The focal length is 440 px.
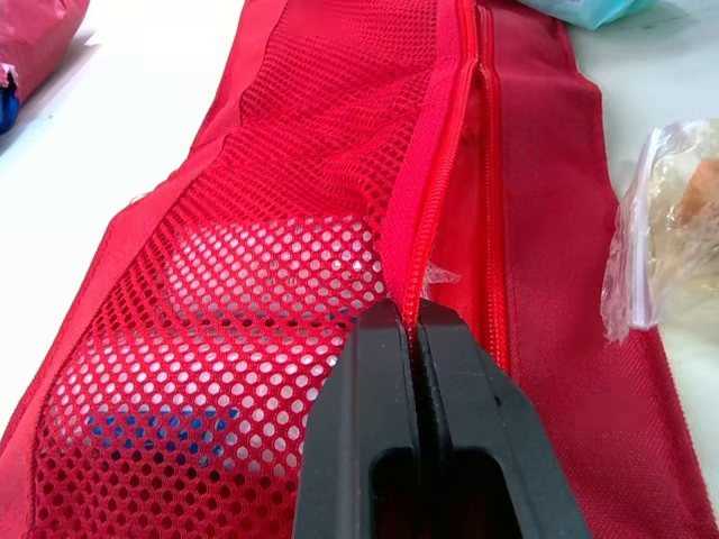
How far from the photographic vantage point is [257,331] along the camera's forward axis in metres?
0.112

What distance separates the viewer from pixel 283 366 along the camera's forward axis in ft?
0.340

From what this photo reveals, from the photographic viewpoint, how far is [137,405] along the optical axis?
10.8 centimetres

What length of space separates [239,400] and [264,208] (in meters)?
0.071

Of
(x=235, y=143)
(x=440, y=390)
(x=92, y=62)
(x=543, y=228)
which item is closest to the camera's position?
(x=440, y=390)

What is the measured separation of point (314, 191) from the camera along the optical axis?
0.465 feet

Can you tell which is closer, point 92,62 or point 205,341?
point 205,341

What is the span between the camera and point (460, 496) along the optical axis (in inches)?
2.32

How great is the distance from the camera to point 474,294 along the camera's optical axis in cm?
12.0

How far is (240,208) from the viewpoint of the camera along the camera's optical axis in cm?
14.8

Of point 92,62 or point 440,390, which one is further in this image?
point 92,62

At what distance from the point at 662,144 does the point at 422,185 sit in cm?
8.5

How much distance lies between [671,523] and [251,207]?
13.6 cm

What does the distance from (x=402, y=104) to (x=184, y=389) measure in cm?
11.5

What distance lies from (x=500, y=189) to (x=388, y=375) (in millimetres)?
97

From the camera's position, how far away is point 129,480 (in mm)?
98

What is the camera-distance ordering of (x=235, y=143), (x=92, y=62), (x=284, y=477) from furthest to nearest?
(x=92, y=62) > (x=235, y=143) > (x=284, y=477)

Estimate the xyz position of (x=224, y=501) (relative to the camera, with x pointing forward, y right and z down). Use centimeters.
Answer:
(9.4, -3.0, 5.0)

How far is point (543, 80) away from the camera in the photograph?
0.591ft

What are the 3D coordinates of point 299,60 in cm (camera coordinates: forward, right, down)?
(19.9, -2.8, -9.6)

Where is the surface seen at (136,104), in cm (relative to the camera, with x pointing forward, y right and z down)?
(32.2, -16.6, -12.3)

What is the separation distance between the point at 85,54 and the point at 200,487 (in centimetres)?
44.4

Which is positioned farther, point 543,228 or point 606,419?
point 543,228
